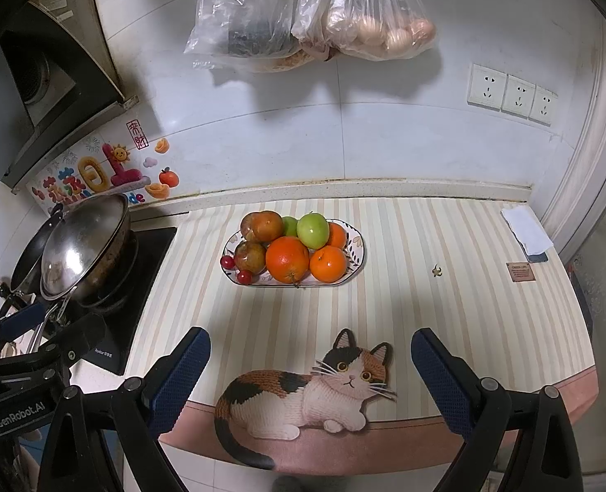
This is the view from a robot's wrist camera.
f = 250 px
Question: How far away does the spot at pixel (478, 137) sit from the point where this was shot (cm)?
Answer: Around 43.3 cm

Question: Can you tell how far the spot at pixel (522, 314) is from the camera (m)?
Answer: Around 0.337 m

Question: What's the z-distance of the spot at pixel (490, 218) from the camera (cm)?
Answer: Around 49.7 cm

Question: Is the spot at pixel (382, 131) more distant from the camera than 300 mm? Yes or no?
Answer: Yes

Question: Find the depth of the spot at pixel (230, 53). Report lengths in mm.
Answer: Around 265 mm

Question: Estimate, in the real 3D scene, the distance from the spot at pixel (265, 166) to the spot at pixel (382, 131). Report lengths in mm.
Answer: Around 271 mm

